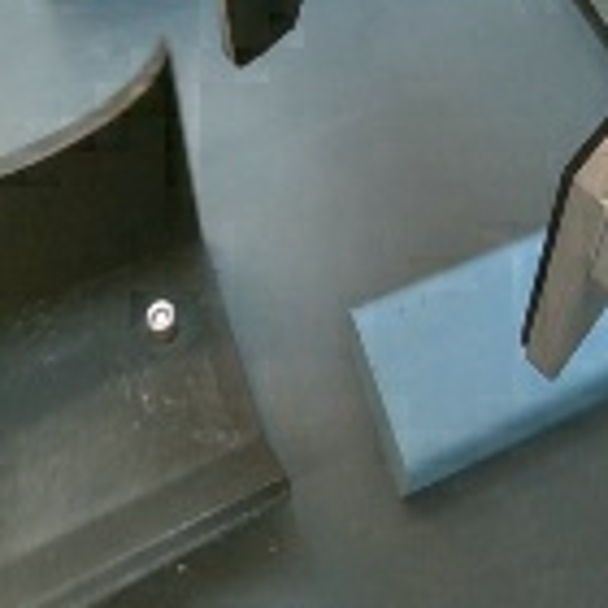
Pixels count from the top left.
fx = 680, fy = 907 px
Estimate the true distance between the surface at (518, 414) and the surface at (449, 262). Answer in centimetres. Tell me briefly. ~6.5 cm
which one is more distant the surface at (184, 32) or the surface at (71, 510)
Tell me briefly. It would be the surface at (184, 32).
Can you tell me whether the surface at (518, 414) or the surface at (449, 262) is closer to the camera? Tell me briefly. The closer one is the surface at (518, 414).
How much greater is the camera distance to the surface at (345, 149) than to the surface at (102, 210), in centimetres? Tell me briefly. About 5.4 cm further away.
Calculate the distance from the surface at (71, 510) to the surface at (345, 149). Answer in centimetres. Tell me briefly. roughly 15.3 cm
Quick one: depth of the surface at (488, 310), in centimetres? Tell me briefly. The depth is 23.3 cm.
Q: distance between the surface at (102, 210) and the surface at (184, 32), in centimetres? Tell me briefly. Around 11.7 cm.
